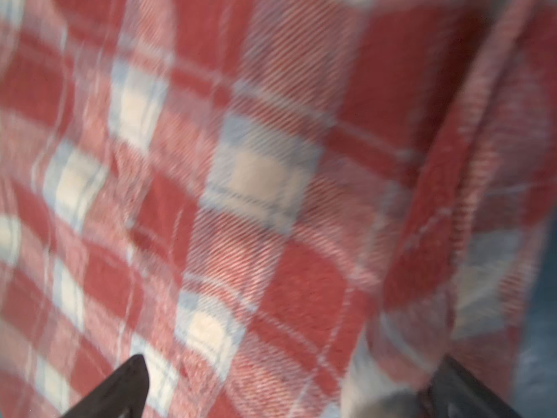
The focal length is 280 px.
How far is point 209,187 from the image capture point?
0.122 m

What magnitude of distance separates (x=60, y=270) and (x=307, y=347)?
0.170m

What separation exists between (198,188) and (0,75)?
148 millimetres

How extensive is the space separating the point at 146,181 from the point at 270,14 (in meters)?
0.088

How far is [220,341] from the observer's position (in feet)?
0.443

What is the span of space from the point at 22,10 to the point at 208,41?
11.6 cm

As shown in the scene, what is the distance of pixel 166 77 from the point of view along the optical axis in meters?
0.122

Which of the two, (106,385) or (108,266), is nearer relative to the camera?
(106,385)

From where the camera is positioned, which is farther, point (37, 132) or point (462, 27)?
point (37, 132)

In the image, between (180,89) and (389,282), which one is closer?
(389,282)

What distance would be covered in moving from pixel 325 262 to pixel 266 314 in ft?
0.115

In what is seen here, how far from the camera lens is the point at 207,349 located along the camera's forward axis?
14.0 centimetres

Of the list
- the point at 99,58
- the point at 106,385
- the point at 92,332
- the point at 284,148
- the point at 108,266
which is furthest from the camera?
the point at 92,332

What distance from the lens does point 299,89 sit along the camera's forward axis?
0.101 meters

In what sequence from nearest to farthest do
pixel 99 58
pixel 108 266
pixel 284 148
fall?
1. pixel 284 148
2. pixel 99 58
3. pixel 108 266

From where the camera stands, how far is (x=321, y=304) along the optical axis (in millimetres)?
116

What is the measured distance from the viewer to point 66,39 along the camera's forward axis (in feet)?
0.471

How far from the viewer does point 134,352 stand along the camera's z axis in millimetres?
170

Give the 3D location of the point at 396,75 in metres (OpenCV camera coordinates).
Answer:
(0.039, -0.042, 0.094)

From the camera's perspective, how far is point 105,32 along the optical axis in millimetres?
132

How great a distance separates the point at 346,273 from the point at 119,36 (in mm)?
139

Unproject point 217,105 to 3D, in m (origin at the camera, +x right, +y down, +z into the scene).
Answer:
(-0.024, -0.039, 0.114)

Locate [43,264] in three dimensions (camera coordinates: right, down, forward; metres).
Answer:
(-0.159, 0.035, 0.195)
